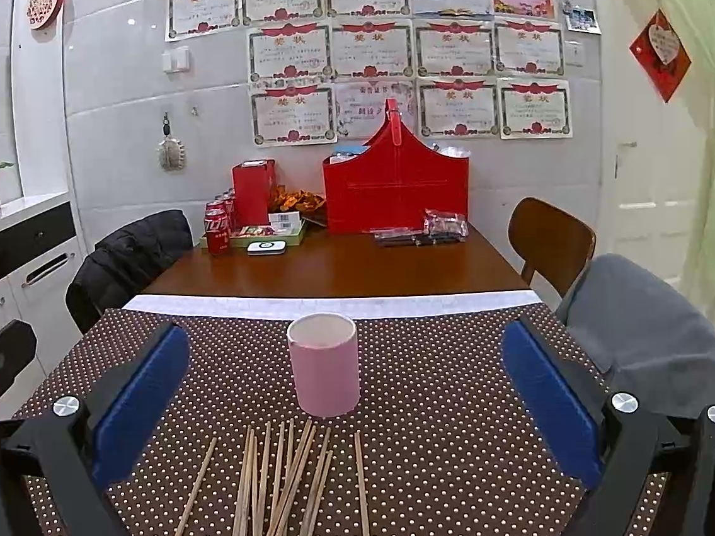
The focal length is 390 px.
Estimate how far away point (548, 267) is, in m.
0.925
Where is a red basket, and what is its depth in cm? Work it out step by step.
Location: (398, 184)
Edges: (322, 170), (468, 159)
Span in pixels = sqrt((468 - 322)**2 + (170 - 159)**2) = 146 px
Physical span ~ 41.4 cm
Distance from the camera = focal length * physical span / span in pixels = 390 * 41.4 / 146 = 110.6 cm
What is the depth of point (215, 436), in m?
0.390
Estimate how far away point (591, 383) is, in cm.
7.1
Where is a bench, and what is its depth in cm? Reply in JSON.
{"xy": [444, 453], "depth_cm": 35.5}
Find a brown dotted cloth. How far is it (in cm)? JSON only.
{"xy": [470, 393], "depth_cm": 44.4}
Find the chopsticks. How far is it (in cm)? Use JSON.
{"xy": [273, 512], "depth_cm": 28.7}
